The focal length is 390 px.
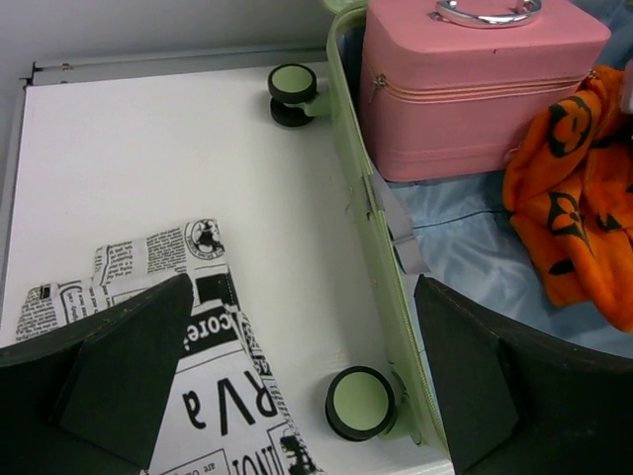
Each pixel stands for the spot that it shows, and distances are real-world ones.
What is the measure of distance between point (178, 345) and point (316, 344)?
0.245 meters

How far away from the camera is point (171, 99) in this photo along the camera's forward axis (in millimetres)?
473

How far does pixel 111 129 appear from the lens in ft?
1.477

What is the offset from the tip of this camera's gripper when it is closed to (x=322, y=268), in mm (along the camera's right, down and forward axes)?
(10, 13, 250)

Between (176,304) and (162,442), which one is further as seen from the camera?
(162,442)

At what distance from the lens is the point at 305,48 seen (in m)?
0.533

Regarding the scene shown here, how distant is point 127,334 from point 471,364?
0.292ft

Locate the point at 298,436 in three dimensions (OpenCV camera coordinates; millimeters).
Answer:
(-18, 164, 319)

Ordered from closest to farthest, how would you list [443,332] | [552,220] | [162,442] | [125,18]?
1. [443,332]
2. [162,442]
3. [552,220]
4. [125,18]

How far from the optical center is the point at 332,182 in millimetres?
440

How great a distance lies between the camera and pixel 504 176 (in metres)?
0.406

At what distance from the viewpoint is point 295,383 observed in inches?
13.96

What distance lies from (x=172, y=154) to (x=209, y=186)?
0.201 ft

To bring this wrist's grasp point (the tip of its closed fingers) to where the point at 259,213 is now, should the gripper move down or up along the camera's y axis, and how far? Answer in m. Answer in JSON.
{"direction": "up", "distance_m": 0.045}

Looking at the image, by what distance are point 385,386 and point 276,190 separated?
23.2 cm

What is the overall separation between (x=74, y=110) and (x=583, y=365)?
547 mm

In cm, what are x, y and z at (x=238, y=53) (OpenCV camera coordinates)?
(-10.9, -24.8, 51.8)

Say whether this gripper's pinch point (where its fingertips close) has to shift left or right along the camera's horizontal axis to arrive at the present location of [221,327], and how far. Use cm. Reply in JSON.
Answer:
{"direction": "left", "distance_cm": 7.7}

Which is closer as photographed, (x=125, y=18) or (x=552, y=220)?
(x=552, y=220)

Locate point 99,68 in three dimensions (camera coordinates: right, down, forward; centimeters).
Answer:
(-28.5, -21.9, 49.5)

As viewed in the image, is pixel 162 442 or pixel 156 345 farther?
pixel 162 442

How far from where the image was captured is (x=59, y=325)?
33.5 centimetres

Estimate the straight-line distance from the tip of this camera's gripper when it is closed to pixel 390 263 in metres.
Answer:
0.149

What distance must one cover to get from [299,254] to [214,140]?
0.174 metres

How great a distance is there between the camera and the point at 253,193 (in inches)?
16.82

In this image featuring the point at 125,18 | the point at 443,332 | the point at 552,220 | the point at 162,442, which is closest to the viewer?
the point at 443,332

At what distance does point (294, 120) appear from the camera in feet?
1.494
